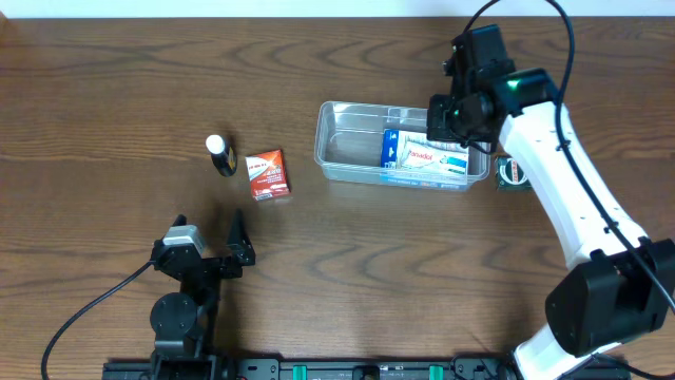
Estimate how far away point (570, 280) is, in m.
0.452
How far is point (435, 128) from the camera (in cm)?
71.2
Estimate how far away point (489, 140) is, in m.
0.726
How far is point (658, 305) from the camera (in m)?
0.452
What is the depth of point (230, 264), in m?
0.695
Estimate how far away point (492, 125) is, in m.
0.562
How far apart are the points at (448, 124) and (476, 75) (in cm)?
12.0
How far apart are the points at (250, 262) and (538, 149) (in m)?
0.443
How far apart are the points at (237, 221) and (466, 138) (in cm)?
36.5
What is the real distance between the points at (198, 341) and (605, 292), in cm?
48.3
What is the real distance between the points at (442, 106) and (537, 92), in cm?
19.4
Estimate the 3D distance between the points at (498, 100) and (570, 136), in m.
0.083
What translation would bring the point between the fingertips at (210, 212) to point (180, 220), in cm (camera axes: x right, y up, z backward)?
-4.6, -1.2, 0.3
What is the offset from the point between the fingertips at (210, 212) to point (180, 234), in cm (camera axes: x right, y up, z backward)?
-4.8, -3.5, -0.3
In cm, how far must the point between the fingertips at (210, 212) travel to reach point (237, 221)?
6.3
